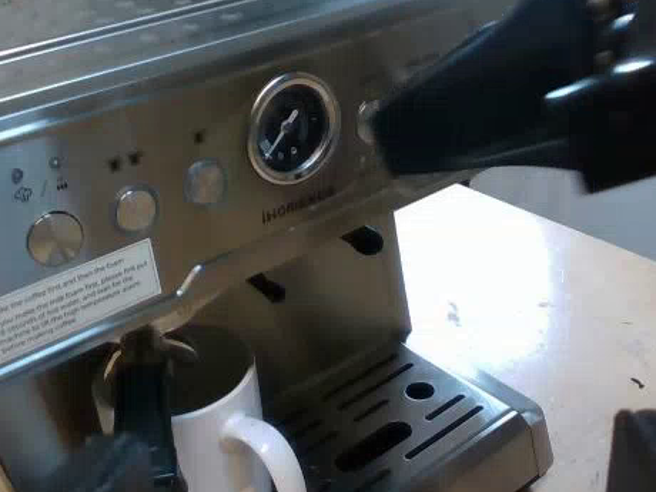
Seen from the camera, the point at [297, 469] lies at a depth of 40 centimetres.
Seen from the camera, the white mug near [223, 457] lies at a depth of 42 centimetres.
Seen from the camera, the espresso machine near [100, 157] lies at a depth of 30 centimetres.
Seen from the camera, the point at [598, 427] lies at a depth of 59 centimetres.
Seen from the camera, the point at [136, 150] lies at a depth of 31 centimetres.
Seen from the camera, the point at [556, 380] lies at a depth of 64 centimetres.
